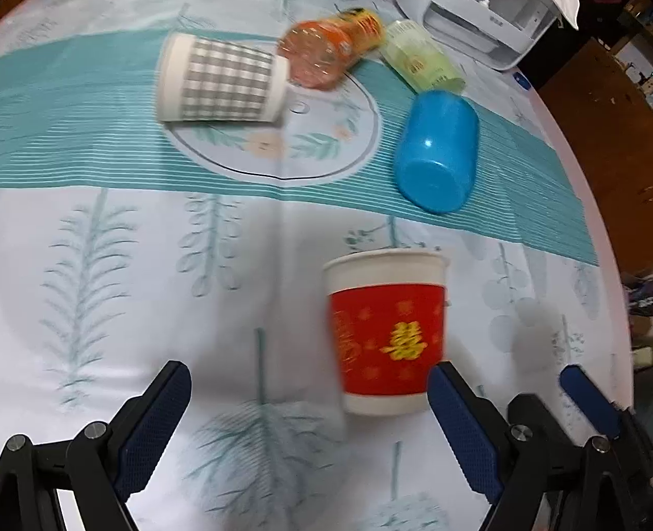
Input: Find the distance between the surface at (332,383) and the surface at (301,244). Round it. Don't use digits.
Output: Nine centimetres
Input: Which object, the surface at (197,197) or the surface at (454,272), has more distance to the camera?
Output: The surface at (454,272)
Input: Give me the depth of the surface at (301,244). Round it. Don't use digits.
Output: Twenty centimetres
